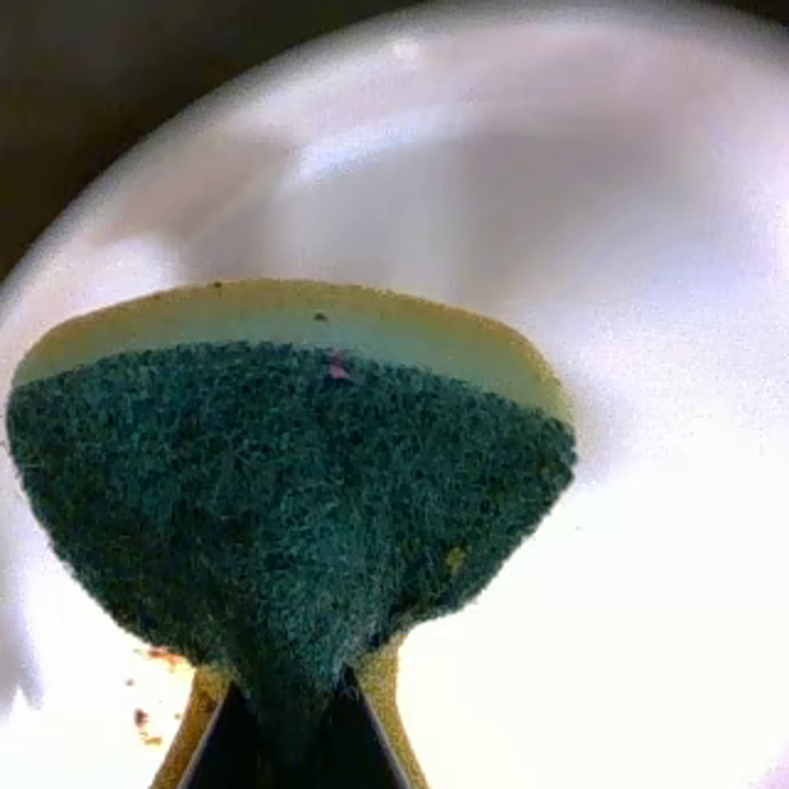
Test: the sponge width greater than 20 millimeters? Write 1 for yes and 0 for no.
1

I'd like the distance from the camera to the sponge. In millimetres, please.
79

